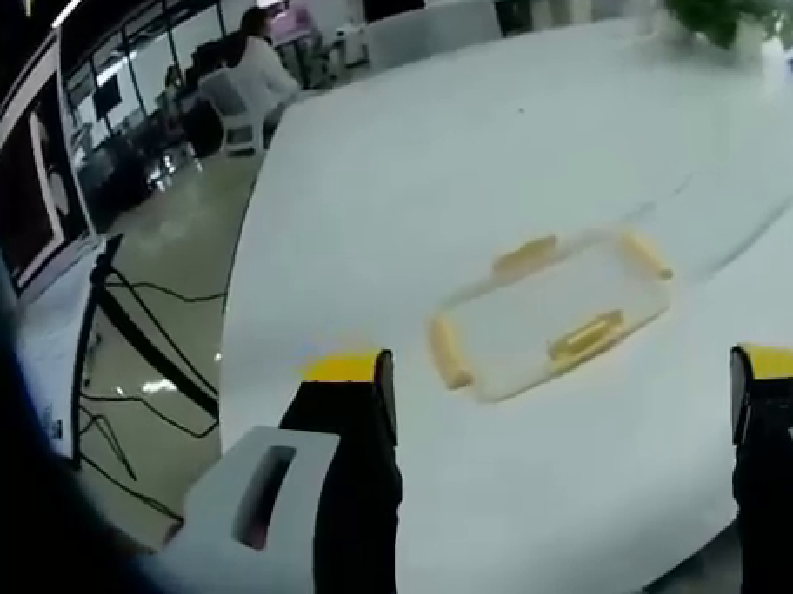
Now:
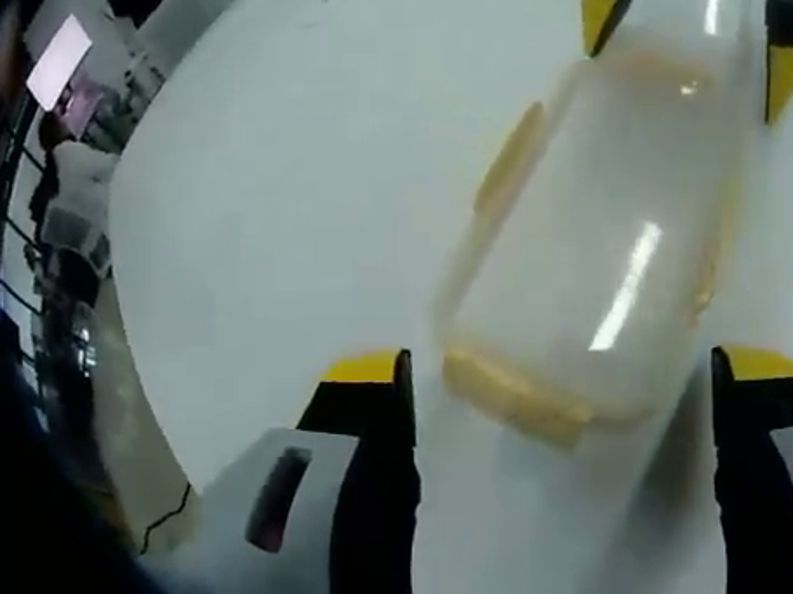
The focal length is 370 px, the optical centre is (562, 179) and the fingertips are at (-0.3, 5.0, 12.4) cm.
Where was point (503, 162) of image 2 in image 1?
[517, 255]
